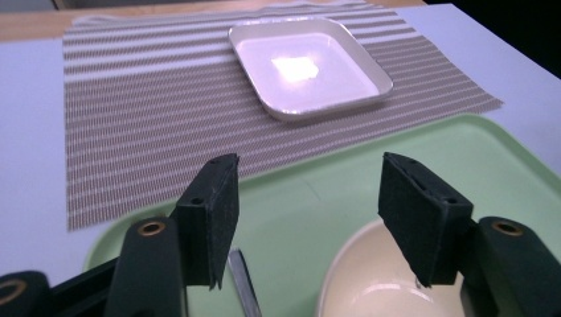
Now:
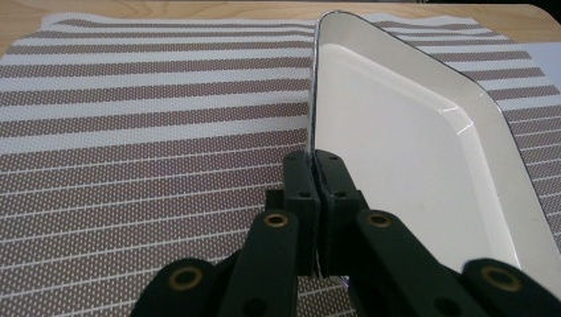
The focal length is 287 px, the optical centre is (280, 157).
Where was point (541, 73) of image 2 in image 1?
[404, 22]
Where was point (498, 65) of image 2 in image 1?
[376, 20]
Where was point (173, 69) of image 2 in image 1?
[171, 34]
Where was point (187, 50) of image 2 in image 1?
[176, 25]
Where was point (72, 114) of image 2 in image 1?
[115, 59]
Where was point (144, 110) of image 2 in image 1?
[159, 55]
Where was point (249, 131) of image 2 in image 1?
[225, 60]
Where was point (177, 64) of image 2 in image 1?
[173, 32]
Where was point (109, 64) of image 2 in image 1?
[129, 34]
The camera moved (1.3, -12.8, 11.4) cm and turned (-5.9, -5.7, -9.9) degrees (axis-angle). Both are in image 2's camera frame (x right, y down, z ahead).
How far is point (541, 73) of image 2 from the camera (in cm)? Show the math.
Match in image 1: (404, 22)
Lens distortion: small
Corrected for the turn = (404, 22) rotated by (5.9, 5.7, 9.9) degrees = (474, 4)
Disparity in y = 4 − 73 = -69 px
Pixels from centre = 4 − 157 = -153 px
Depth = (focal length × move down − pixels from centre × move ahead) ÷ disparity = (287 × (-12.8) − (-153) × 11.4) ÷ (-69) = (-3673.6 − (-1744.2)) ÷ (-69) = -1929.4 ÷ (-69) = 28.0 cm
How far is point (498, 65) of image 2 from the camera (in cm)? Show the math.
Match in image 1: (376, 20)
Lens distortion: small
Corrected for the turn = (376, 20) rotated by (5.9, 5.7, 9.9) degrees = (443, -2)
Disparity in y = -2 − 65 = -67 px
Pixels from centre = -2 − 157 = -159 px
Depth = (focal length × move down − pixels from centre × move ahead) ÷ disparity = (287 × (-12.8) − (-159) × 11.4) ÷ (-67) = (-3673.6 − (-1812.6)) ÷ (-67) = -1861 ÷ (-67) = 27.8 cm
